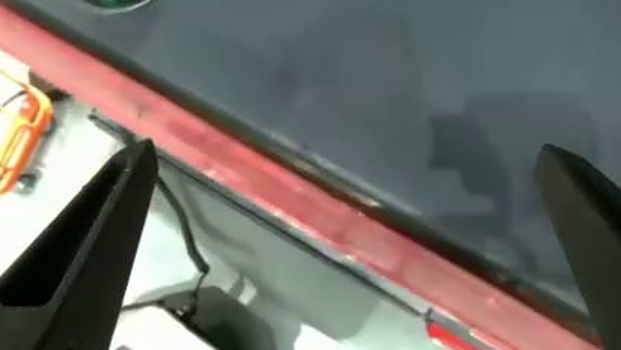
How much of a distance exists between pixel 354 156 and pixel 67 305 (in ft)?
0.585

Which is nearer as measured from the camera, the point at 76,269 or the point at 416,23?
the point at 76,269

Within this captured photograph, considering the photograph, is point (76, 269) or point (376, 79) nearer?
point (76, 269)

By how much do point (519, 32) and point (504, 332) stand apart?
14.7cm

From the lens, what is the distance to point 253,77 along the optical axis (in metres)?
0.263

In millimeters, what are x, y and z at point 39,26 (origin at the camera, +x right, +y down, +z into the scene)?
(-155, -85, 285)

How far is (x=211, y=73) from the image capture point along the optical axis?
0.266 metres

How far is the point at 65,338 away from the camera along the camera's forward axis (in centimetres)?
7.8

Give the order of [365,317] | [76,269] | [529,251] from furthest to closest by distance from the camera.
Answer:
[365,317]
[529,251]
[76,269]

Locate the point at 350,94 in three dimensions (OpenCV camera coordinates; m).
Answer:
(0.021, -0.041, 0.254)

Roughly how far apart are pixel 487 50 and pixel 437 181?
2.89 inches

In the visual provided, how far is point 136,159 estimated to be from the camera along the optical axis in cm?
11.2

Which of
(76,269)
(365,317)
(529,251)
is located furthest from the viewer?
(365,317)

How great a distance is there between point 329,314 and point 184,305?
311 mm

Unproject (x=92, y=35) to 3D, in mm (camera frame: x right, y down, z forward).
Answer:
(-122, -79, 280)

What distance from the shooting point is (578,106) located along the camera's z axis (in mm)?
234

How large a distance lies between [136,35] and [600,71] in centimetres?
24.3

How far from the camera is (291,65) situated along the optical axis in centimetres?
26.3

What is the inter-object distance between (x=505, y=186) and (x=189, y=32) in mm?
184

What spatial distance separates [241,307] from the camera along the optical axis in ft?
3.693

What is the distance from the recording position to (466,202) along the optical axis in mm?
230

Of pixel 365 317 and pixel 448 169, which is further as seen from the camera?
pixel 365 317

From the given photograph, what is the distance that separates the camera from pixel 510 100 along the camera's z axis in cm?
24.0
